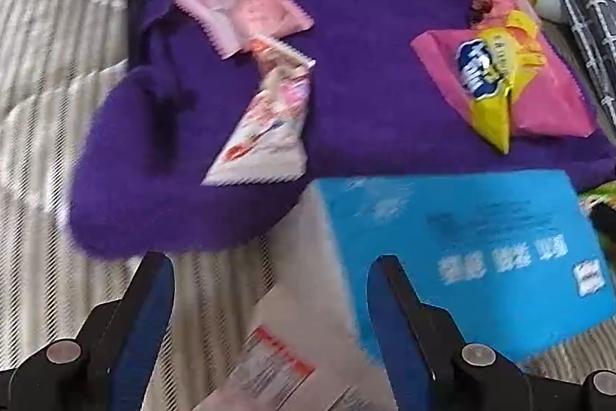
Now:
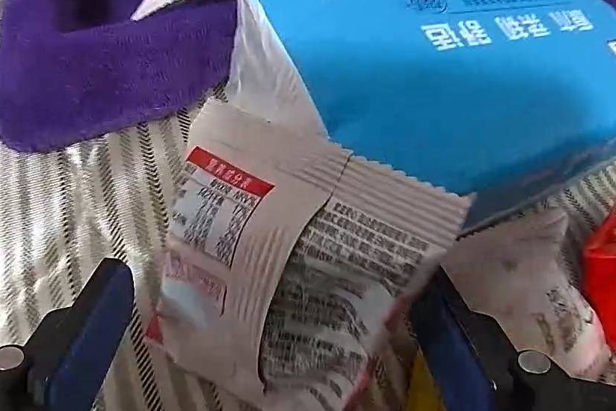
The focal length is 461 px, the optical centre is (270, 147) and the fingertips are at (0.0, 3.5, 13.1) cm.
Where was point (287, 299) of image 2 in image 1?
out of view
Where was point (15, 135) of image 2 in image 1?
[90, 245]
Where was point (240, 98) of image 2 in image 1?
[294, 277]
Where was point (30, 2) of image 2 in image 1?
[115, 139]
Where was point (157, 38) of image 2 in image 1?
[233, 205]
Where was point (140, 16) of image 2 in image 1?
[217, 179]
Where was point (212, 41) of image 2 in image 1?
[272, 205]
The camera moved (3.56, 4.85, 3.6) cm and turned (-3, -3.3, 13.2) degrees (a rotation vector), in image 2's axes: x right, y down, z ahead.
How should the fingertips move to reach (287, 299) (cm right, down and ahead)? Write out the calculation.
Match in image 1: out of view, so can't triangulate
Depth ≈ 9.3 cm
Right of the camera = (x - centre x) × depth / focal length = (287 - 270) × 9.3 / 461 = 0.3 cm
Down from the camera = (y - centre y) × depth / focal length = (299 - 147) × 9.3 / 461 = 3.1 cm
From the fingertips = (right, down, depth) - fingertips = (0.3, 3.1, 9.3) - (0.0, 3.5, 13.1) = (0.3, -0.4, -3.8) cm
Between the fingers? maybe
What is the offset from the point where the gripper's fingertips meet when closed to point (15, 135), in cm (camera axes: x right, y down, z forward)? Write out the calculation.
Match in image 1: (90, 245)
Lens distortion: too large to triangulate
Depth ≈ 14.3 cm
Right of the camera ≈ -8.9 cm
Down from the camera ≈ -0.4 cm
From the fingertips = (right, down, depth) - fingertips = (-8.9, -0.4, 14.3) - (0.0, 3.5, 13.1) = (-8.9, -3.9, 1.2) cm
Between the fingers? no
